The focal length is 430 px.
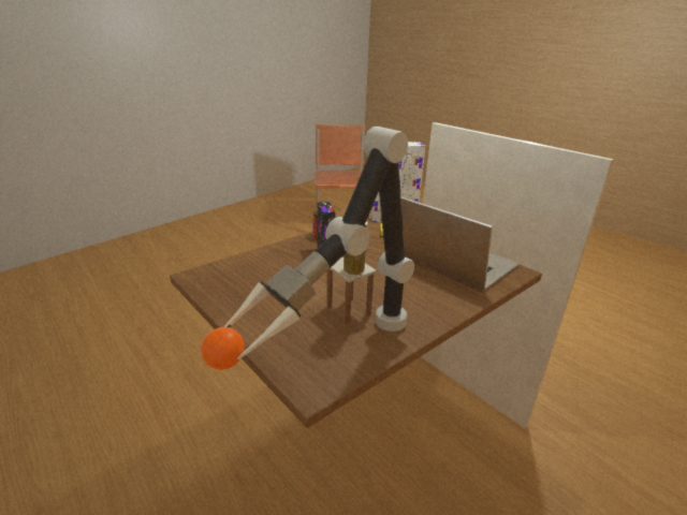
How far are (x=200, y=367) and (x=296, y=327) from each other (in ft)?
4.440

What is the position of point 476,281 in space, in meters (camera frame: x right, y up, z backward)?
(0.385, -0.070, -1.255)

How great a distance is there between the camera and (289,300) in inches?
30.23

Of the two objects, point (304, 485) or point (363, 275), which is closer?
point (363, 275)

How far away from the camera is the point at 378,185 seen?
0.841 meters

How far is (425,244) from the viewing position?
1.329 metres

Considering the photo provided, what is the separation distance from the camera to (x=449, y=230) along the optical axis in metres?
1.235

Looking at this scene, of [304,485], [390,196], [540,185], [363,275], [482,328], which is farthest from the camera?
[482,328]

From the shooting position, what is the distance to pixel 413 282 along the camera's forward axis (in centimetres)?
129.9

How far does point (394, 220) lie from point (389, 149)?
6.74 inches

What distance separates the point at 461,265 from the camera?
1.267 meters

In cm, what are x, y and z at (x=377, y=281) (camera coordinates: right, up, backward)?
(10.2, -7.3, -129.9)

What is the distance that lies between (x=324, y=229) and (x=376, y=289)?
252mm

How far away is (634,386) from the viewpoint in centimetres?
218.2

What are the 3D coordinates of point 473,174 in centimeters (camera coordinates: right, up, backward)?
(53.2, 33.9, -176.2)

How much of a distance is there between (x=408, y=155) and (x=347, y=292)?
744 mm

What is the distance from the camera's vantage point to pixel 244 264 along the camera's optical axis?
1.372 meters

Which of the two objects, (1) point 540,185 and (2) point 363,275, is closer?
(2) point 363,275

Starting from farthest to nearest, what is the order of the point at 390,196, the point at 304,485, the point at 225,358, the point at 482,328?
the point at 482,328, the point at 304,485, the point at 390,196, the point at 225,358

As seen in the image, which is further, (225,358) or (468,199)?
(468,199)

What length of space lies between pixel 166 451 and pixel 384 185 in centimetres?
153.9

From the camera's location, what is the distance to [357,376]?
942 mm

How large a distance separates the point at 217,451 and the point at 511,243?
1472 mm
